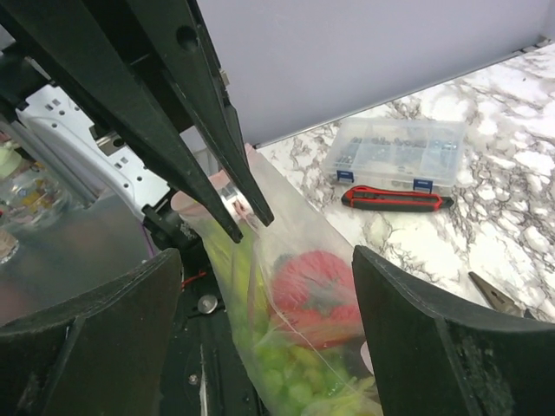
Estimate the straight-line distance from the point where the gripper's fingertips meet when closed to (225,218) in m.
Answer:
0.024

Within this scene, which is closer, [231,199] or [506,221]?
[231,199]

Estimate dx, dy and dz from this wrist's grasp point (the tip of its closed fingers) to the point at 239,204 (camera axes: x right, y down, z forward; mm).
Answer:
(-12, -22, 4)

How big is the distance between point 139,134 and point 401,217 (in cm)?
44.7

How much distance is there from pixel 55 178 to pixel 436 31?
0.833 meters

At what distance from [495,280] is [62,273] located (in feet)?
2.288

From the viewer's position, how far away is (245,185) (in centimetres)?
14.6

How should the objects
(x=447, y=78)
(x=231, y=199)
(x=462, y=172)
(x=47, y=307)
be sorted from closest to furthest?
(x=231, y=199)
(x=462, y=172)
(x=47, y=307)
(x=447, y=78)

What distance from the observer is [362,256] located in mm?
128

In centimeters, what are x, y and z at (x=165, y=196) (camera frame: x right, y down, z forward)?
(-14.9, -1.8, 44.2)

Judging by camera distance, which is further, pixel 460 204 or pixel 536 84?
pixel 536 84

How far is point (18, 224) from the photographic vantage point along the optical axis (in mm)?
719

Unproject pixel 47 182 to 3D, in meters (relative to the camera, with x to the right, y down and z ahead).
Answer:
(-0.478, -0.056, 0.692)

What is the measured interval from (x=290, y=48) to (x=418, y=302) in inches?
25.29

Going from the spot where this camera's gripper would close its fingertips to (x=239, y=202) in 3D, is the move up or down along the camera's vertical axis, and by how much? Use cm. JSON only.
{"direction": "up", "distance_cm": 2.3}

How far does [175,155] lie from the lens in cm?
13.6

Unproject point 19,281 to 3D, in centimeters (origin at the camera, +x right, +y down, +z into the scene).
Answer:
(-49.1, 13.5, 63.4)

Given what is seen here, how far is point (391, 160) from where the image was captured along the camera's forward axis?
528 mm

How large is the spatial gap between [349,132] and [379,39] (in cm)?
21.8

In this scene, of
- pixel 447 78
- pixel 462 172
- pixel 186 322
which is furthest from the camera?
pixel 447 78

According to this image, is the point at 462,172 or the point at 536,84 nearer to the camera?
the point at 462,172

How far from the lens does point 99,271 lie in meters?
0.598

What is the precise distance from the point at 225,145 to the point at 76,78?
0.186 ft

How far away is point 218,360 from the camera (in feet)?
1.447

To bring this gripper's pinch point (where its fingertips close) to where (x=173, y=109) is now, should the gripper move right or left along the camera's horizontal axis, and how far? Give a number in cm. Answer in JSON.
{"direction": "left", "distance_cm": 3.7}

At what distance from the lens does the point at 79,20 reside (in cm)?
11.2

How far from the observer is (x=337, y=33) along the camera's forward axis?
63.6 cm
